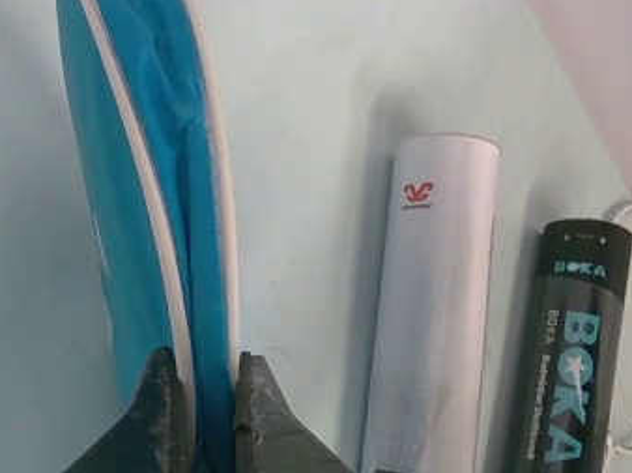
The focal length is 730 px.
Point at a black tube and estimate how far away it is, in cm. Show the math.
Position in the image: (584, 257)
Edge pixels: (521, 356), (614, 368)
Size in pixels = √((614 − 521)² + (368 − 356)²) = 94 px
True size ≈ 6.6 cm
Distance = focal length × true size / size in pixels = 730 × 6.6 / 94 = 51.3 cm
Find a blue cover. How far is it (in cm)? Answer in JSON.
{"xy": [143, 111], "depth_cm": 13.8}
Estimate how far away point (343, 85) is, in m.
0.459
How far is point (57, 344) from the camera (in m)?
0.335
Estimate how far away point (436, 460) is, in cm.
42.0
